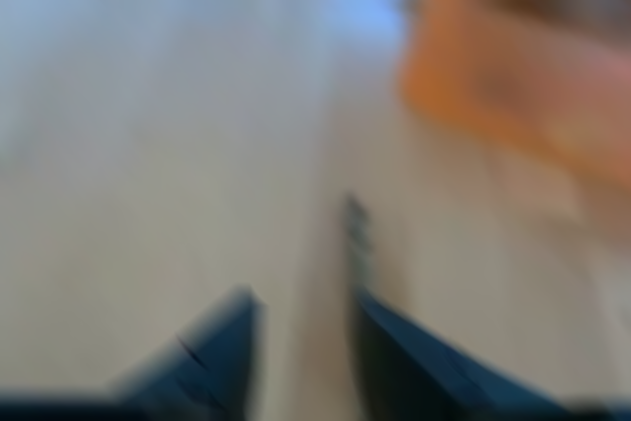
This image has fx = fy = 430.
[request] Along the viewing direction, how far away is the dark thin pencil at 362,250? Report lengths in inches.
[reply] 7.3
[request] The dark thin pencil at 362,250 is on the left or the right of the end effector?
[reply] right
